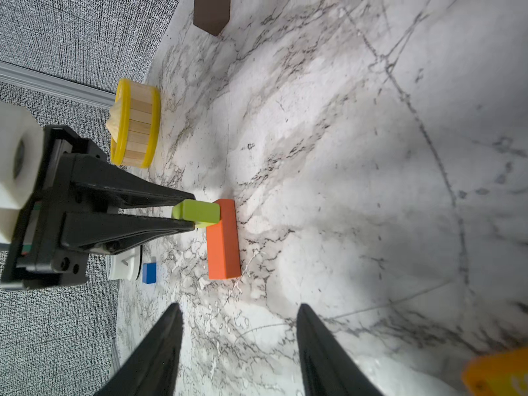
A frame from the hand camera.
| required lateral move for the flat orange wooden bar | Left |
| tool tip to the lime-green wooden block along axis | 8 centimetres |
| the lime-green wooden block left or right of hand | Left |
